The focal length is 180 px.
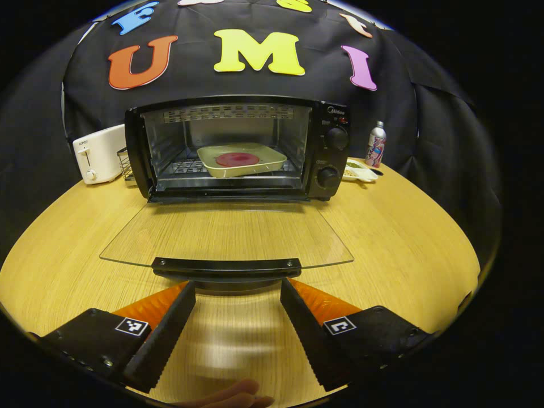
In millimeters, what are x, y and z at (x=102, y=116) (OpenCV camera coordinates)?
(-647, -420, 392)

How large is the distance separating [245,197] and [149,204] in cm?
18.0

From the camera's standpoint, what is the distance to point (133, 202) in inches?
11.00

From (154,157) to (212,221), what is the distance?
0.158 m

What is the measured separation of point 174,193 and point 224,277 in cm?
19.3

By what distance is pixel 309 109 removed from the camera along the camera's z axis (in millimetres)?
224

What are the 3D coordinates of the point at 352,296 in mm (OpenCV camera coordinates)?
(96, 114, 164)

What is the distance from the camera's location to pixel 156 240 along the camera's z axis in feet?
0.676

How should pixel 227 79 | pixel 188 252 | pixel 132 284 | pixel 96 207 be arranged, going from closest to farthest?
pixel 132 284 → pixel 188 252 → pixel 96 207 → pixel 227 79

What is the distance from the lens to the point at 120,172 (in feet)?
1.211

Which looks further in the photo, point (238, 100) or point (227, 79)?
point (227, 79)

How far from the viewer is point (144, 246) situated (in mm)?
193

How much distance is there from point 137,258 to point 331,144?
12.61 inches

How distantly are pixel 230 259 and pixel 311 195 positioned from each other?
17.9cm

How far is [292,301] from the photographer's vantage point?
0.115 metres

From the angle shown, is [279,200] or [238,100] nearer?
[238,100]

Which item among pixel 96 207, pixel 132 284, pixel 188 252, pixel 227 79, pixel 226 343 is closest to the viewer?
pixel 226 343

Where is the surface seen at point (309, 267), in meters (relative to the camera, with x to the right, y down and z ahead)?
(0.047, 0.083, 0.200)

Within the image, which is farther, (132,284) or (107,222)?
(107,222)

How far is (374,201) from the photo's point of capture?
34.7 centimetres

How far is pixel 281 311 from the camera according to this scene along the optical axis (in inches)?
5.79

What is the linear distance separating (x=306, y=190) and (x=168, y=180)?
0.769 ft

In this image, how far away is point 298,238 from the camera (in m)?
0.240
